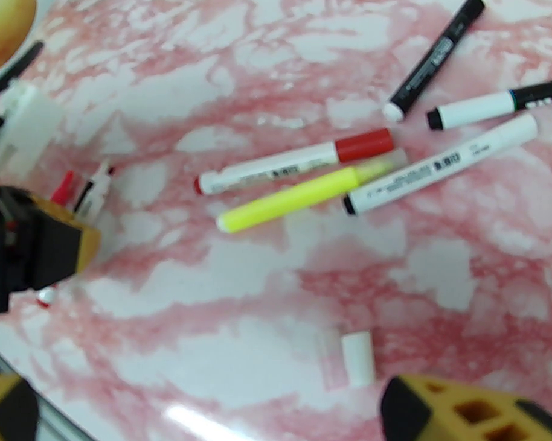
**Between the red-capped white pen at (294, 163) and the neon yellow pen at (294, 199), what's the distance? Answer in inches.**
Approximately 1 in.

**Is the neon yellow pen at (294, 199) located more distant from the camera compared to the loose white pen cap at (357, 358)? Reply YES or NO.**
YES.

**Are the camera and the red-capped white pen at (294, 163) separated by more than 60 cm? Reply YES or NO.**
NO.

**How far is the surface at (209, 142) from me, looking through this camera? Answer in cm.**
Around 32 cm.

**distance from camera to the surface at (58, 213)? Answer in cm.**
Depth: 28 cm.

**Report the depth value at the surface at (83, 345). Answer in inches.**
The depth is 12 in.

